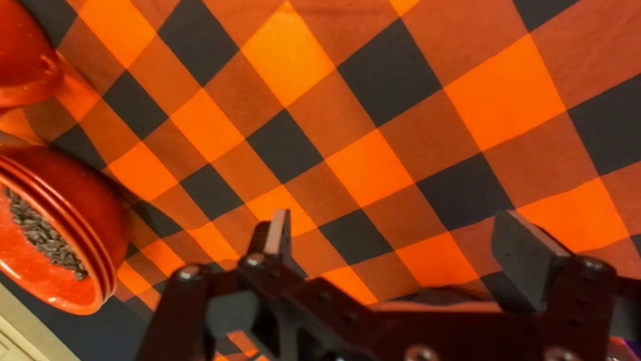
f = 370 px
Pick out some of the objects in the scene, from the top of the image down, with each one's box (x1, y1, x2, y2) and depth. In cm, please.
- checkered tablecloth: [0, 0, 641, 319], 20.1 cm
- orange bowl: [0, 0, 63, 109], 23.8 cm
- orange bowl: [0, 145, 130, 314], 26.6 cm

